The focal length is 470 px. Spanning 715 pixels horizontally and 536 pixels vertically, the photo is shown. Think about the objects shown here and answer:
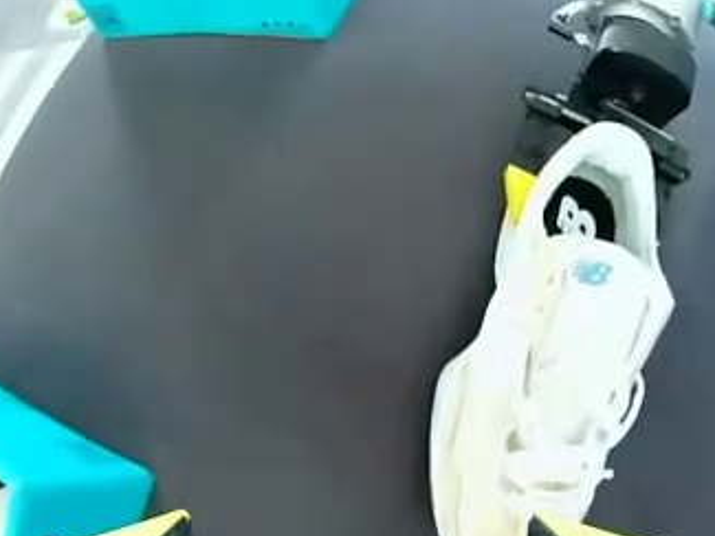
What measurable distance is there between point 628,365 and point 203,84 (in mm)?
422

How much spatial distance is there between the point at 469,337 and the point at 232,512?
20.7 centimetres

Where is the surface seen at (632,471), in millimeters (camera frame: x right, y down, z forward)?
(199, 138, 267)

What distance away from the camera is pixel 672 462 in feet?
0.870

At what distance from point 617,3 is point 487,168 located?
0.177 metres

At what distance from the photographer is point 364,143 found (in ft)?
1.219

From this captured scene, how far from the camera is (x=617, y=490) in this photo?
26.4 centimetres

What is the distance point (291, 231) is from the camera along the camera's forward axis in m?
0.349

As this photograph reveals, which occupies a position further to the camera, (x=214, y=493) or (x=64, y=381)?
(x=64, y=381)

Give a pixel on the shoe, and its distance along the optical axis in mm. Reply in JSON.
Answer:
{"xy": [553, 356], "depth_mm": 215}

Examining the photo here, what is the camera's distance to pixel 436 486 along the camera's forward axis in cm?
25.2

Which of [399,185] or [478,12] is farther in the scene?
[478,12]

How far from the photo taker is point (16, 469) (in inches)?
6.92

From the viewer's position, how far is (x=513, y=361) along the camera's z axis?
218 millimetres

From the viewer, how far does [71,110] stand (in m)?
0.430

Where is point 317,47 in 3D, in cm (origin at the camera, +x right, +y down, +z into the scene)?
(-3.8, -21.7, 41.7)

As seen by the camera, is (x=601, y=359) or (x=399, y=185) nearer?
(x=601, y=359)

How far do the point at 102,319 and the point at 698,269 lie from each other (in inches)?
19.48
